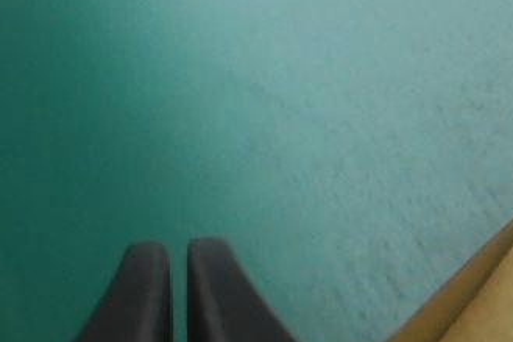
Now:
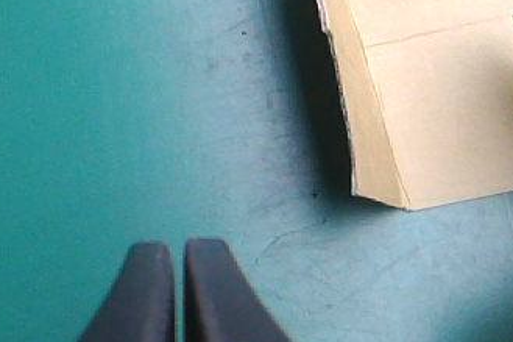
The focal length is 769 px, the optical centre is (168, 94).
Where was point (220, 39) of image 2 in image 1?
hidden
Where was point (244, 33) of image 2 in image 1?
hidden
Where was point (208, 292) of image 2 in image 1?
on the gripper
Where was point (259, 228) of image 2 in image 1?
out of view
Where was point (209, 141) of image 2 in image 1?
out of view
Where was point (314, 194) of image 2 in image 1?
out of view
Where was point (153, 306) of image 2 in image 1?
on the gripper
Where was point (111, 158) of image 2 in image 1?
out of view
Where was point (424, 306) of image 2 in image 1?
out of view
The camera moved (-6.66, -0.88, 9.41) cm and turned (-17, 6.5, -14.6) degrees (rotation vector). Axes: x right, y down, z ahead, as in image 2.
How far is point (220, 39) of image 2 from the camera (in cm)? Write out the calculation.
Match in image 1: hidden, so can't triangulate
Estimated depth ~ 38.0 cm
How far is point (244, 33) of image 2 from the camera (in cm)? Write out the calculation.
Match in image 1: hidden, so can't triangulate
Estimated depth ~ 38.0 cm
